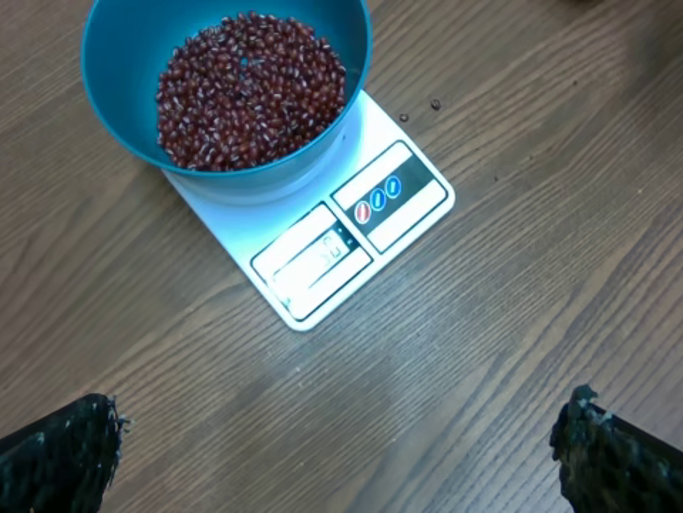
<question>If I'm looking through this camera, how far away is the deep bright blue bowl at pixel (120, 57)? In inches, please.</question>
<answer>That's 11.5 inches.</answer>
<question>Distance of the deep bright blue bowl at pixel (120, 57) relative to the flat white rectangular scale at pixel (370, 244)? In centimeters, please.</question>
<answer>The distance is about 20.2 centimeters.</answer>
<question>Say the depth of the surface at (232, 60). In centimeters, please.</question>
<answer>Roughly 32.3 centimeters from the viewpoint.</answer>
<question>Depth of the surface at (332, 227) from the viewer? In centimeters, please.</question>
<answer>The depth is 32.8 centimeters.</answer>
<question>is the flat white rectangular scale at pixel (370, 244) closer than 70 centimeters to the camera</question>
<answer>Yes.</answer>
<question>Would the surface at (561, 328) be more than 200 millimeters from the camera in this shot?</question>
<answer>Yes.</answer>
